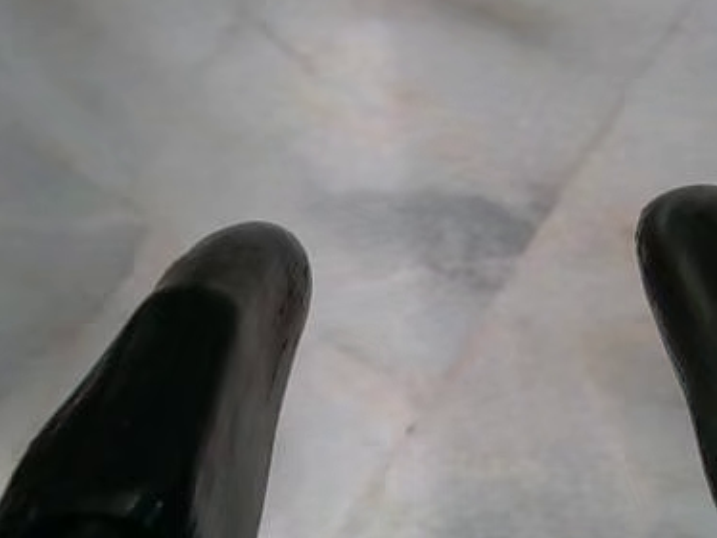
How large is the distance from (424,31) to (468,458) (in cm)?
38.2

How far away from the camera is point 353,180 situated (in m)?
0.679

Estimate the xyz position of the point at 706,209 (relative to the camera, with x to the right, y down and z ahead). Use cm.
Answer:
(4.1, -0.7, 8.9)

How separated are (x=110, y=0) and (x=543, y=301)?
0.458 metres

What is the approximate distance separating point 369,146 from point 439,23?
0.132 meters

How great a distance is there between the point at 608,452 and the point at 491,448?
0.359ft

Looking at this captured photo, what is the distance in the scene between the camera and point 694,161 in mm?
722

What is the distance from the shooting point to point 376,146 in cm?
68.4

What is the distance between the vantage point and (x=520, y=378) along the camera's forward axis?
2.241ft

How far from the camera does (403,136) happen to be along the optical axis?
68.8 cm

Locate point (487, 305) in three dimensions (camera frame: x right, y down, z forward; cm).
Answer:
(11.6, 3.3, 68.6)

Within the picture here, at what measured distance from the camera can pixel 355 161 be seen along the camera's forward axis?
2.234 feet

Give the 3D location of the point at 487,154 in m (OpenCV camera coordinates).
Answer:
(0.117, -0.102, 0.695)

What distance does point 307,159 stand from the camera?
26.64 inches

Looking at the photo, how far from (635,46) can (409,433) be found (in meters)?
0.417

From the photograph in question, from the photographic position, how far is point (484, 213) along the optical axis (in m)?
0.690

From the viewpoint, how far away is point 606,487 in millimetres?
683

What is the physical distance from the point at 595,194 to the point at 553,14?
172 millimetres
